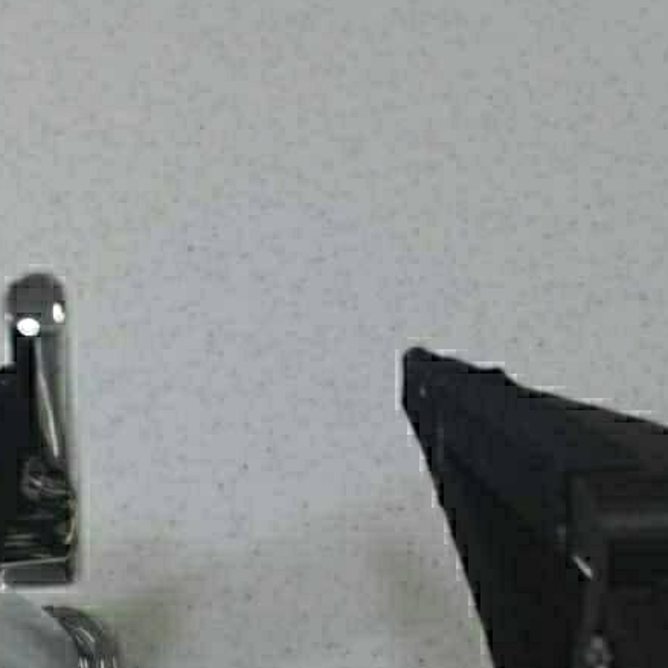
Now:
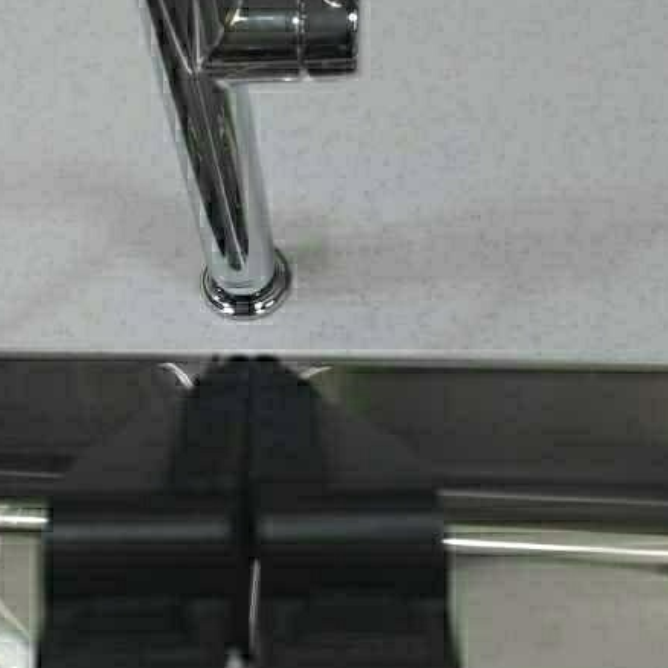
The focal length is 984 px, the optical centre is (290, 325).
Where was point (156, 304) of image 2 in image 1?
out of view
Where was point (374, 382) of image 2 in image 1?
out of view
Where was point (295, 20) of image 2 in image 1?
out of view
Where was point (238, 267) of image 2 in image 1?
out of view
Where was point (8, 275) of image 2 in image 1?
out of view
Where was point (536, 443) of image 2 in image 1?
out of view
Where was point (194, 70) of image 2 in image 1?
out of view
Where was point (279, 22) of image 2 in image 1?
out of view
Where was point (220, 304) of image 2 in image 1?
out of view
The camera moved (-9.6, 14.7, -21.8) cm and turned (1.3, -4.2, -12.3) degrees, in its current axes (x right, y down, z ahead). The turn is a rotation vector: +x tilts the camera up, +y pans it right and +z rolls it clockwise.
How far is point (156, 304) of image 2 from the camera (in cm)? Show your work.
Match in image 1: out of view, so can't triangulate
Depth by eye ≈ 57.1 cm
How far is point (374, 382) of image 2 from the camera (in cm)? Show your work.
Match in image 1: out of view, so can't triangulate
Depth by eye ≈ 55.4 cm
